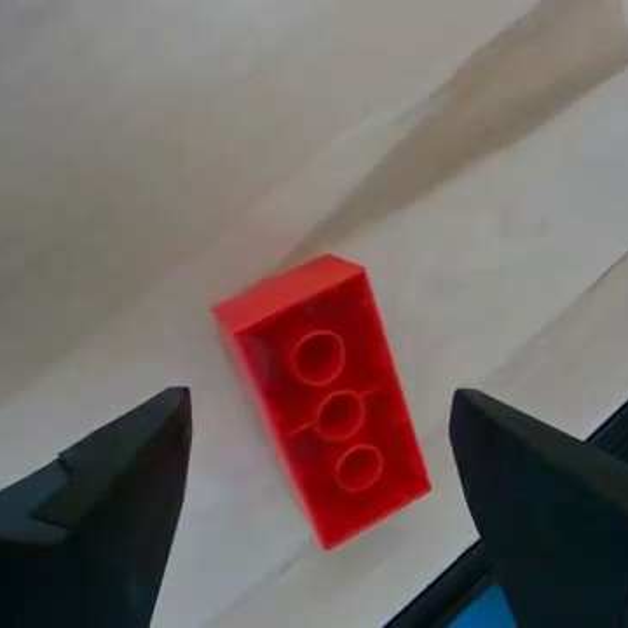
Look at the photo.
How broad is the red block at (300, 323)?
3.4 centimetres.
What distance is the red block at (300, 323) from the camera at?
12.7 centimetres.
